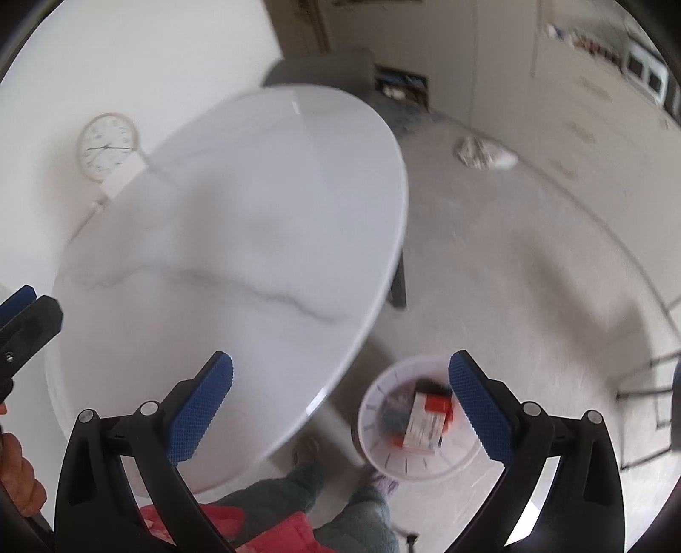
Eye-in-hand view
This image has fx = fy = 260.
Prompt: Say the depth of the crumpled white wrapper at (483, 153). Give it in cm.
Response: Maybe 129.1 centimeters.

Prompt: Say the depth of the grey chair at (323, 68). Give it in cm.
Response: Maybe 66.3 centimeters.

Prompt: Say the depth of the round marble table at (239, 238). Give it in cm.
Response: Maybe 37.8 centimeters.

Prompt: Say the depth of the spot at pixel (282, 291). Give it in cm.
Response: Maybe 31.9 centimeters.

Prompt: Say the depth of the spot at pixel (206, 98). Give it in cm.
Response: Maybe 69.4 centimeters.

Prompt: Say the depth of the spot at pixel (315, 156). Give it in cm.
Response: Maybe 43.9 centimeters.

